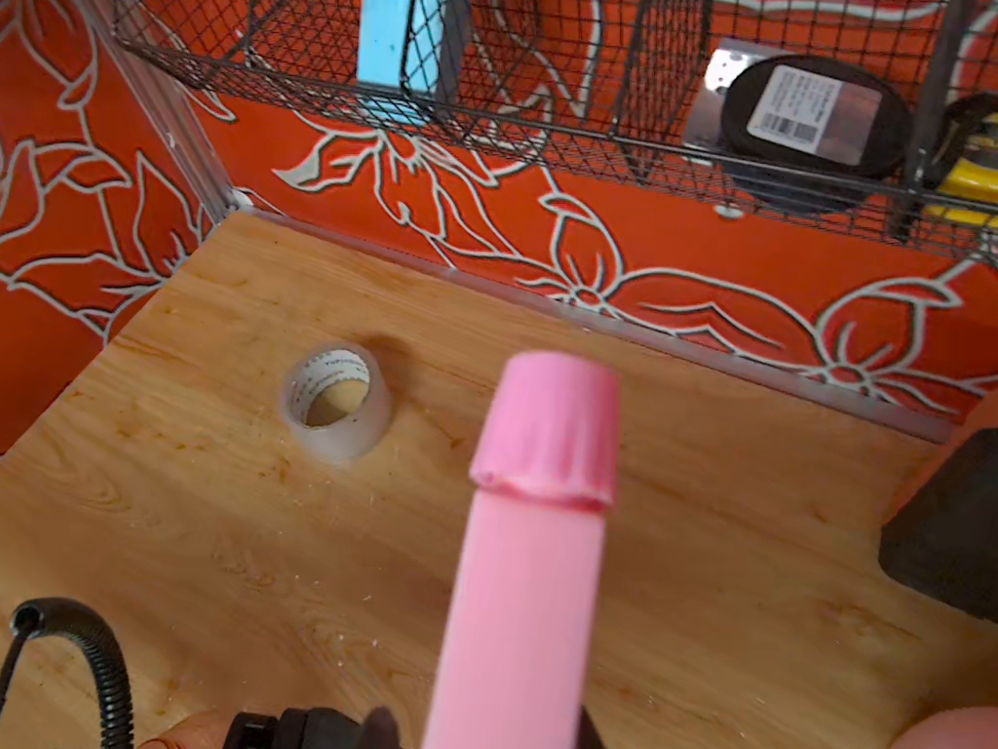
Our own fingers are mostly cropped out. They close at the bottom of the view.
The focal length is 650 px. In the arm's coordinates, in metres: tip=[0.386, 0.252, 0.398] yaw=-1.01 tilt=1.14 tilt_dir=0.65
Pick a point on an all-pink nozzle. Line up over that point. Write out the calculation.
All-pink nozzle: at (525, 610)
Spot straight below the gripper: (483, 742)
Offset right in the image ≈ 0.010 m
Offset up in the image ≈ 0.005 m
Image right, in the arm's axes = (cos(yaw), sin(yaw)) = (cos(-1.01), sin(-1.01)) = (0.532, -0.847)
Image up, in the arm's axes = (-sin(yaw), cos(yaw)) = (0.847, 0.532)
Move = offset right × image right + offset up × image up = 0.010 × (0.532, -0.847) + 0.005 × (0.847, 0.532) = (0.010, -0.006) m
Goal = tip + move = (0.386, 0.252) + (0.010, -0.006) = (0.396, 0.246) m
Distance to move = √(0.010² + (-0.006)²) = 0.012 m
Lined up to begin with (within 0.02 m)? 0.012 < 0.02, so yes
